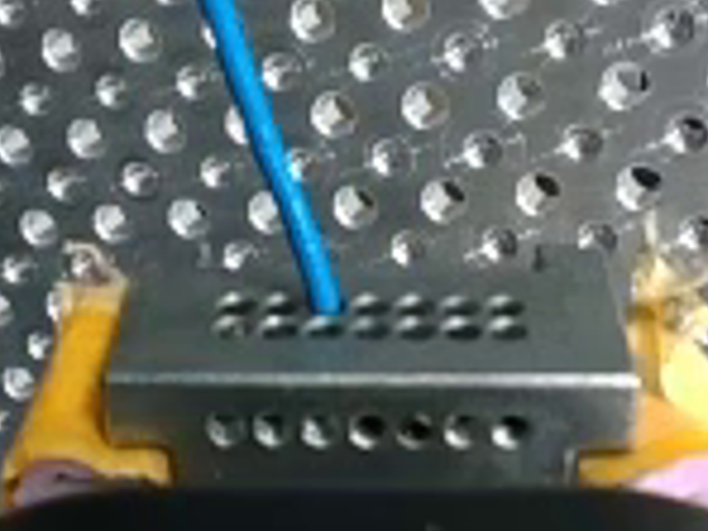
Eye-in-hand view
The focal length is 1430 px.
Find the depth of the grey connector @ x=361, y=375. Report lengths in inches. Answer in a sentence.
Along the camera's viewing axis, the grey connector @ x=361, y=375 is 4.5 in out.
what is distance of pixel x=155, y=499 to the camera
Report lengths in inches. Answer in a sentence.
In this image, the depth of pixel x=155, y=499 is roughly 3.4 in.
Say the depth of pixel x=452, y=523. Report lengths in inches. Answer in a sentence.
From the lens, pixel x=452, y=523 is about 3.4 in away.
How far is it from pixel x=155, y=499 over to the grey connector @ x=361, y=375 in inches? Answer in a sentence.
Going straight from pixel x=155, y=499 to the grey connector @ x=361, y=375 covers 1.2 in.
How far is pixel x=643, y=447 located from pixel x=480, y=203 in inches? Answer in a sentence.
Pixel x=643, y=447 and pixel x=480, y=203 are 6.7 in apart.
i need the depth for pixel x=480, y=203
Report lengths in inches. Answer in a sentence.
In this image, the depth of pixel x=480, y=203 is roughly 11.2 in.
